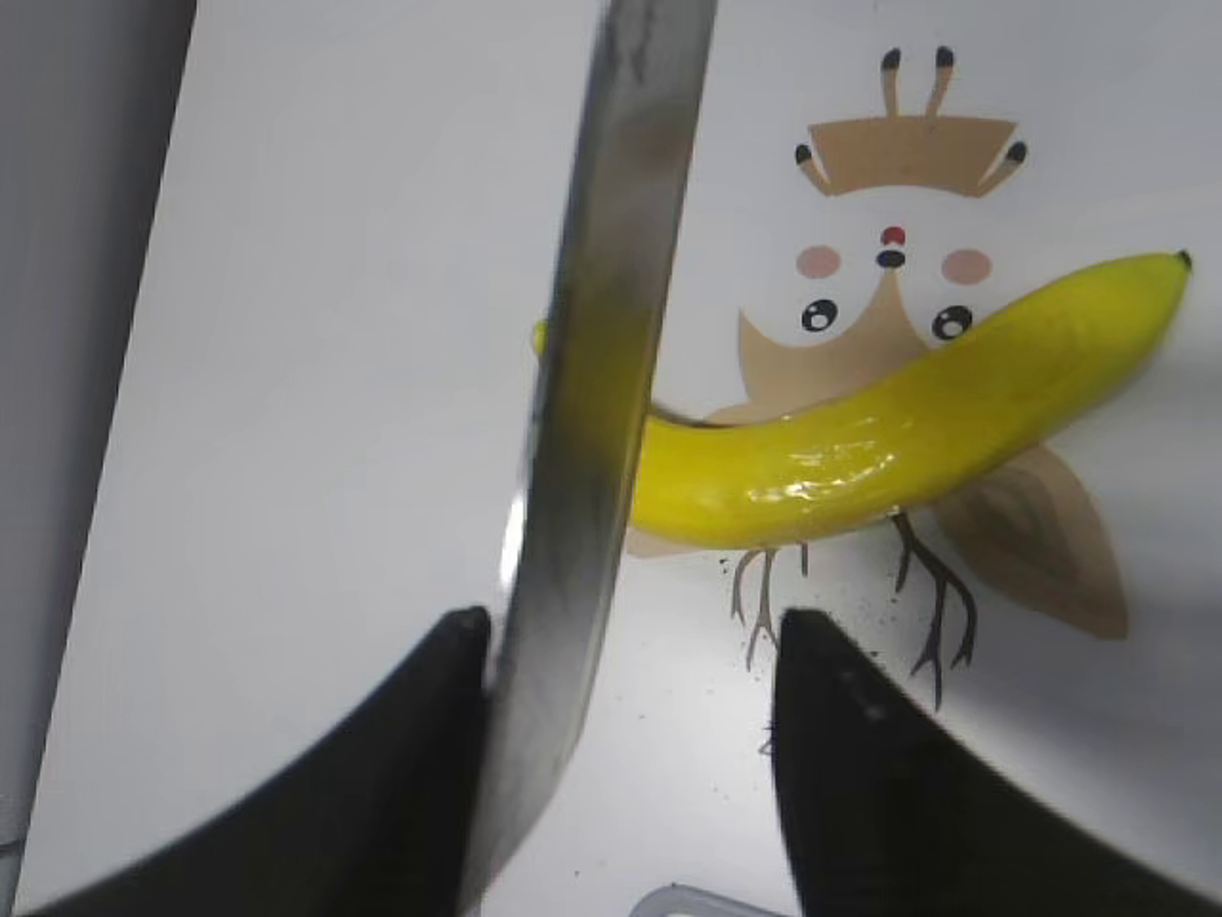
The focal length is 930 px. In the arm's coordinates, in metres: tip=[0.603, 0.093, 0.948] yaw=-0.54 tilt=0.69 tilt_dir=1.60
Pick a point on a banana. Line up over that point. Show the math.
Banana: at (816, 472)
Where the gripper would land: (859, 655)
Gap right in the image ≈ -0.003 m
Gap up in the image ≈ 0.048 m
Image right, in the arm's axes = (cos(yaw), sin(yaw)) = (cos(-0.54), sin(-0.54)) = (0.858, -0.514)
Image up, in the arm's axes = (-sin(yaw), cos(yaw)) = (0.514, 0.858)
Move = gap right × image right + gap up × image up = -0.003 × (0.858, -0.514) + 0.048 × (0.514, 0.858) = (0.022, 0.043) m
Target = tip + move = (0.603, 0.093) + (0.022, 0.043) = (0.625, 0.136) m
Distance to move = √(0.022² + 0.043²) = 0.048 m
Lined up before moving (within 0.02 m)? 0.048 ≥ 0.02, so no
